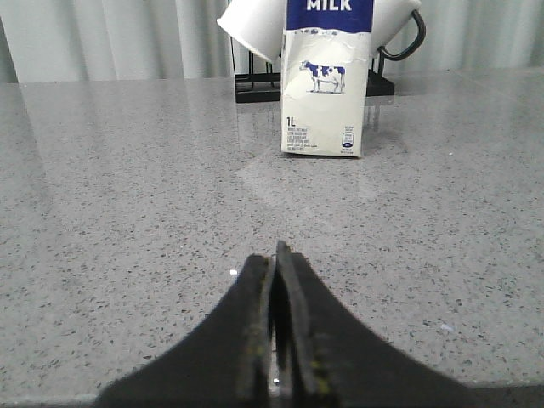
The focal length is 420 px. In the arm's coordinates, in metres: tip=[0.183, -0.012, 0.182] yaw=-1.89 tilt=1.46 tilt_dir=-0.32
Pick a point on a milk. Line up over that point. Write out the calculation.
Milk: at (327, 80)
Where the gripper would land: below the image
Error right in the image ≈ 0.050 m
Error up in the image ≈ 0.267 m
Image right, in the arm's axes = (cos(yaw), sin(yaw)) = (cos(-1.89), sin(-1.89)) = (-0.314, -0.949)
Image up, in the arm's axes = (-sin(yaw), cos(yaw)) = (0.949, -0.314)
Move = error right × image right + error up × image up = 0.050 × (-0.314, -0.949) + 0.267 × (0.949, -0.314) = (0.238, -0.131) m
Goal = tip + move = (0.183, -0.012) + (0.238, -0.131) = (0.421, -0.143) m
Length of the move = √(0.238² + (-0.131)²) = 0.272 m
Lined up to begin with (within 0.02 m)? 0.272 ≥ 0.02, so no
